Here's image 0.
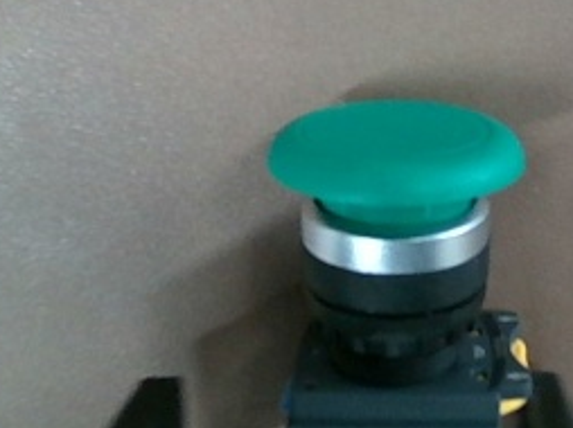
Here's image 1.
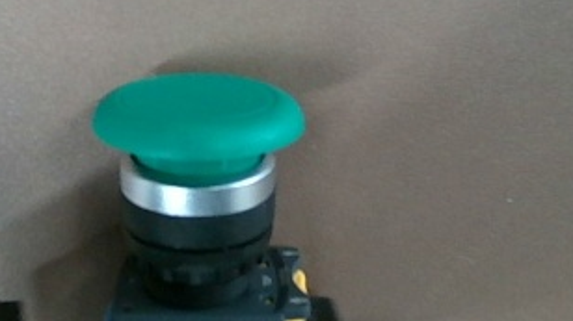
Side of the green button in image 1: left.
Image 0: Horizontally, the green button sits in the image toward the right.
